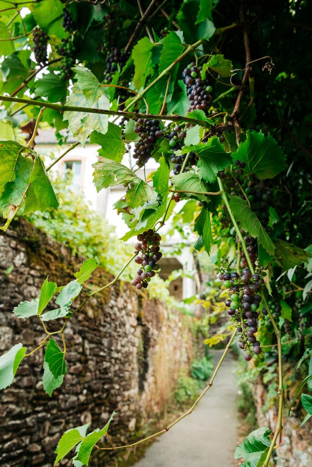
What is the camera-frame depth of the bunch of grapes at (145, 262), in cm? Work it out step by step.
Edges: (151, 229), (144, 288)
Real span parallel to the image plane ≈ 12.7 cm
Span in the image = √((151 − 144)² + (288 − 229)²) = 59 px
Focal length ≈ 330 px
Depth = focal length × real span / span in the image = 330 × 12.7 / 59 = 71.0 cm
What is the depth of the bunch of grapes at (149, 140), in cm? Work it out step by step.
Edges: (144, 118), (142, 167)
Real span parallel to the image plane ≈ 11.8 cm
Span in the image = √((144 − 142)² + (167 − 118)²) = 49 px
Depth = focal length × real span / span in the image = 330 × 11.8 / 49 = 79.5 cm
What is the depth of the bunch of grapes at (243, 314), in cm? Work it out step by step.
Edges: (230, 272), (249, 360)
Real span parallel to the image plane ≈ 16.4 cm
Span in the image = √((249 − 230)² + (360 − 272)²) = 90 px
Depth = focal length × real span / span in the image = 330 × 16.4 / 90 = 60.1 cm
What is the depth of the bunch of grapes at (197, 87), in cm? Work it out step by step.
Edges: (193, 62), (204, 112)
Real span parallel to the image plane ≈ 13.0 cm
Span in the image = √((204 − 193)² + (112 − 62)²) = 51 px
Depth = focal length × real span / span in the image = 330 × 13.0 / 51 = 84.1 cm
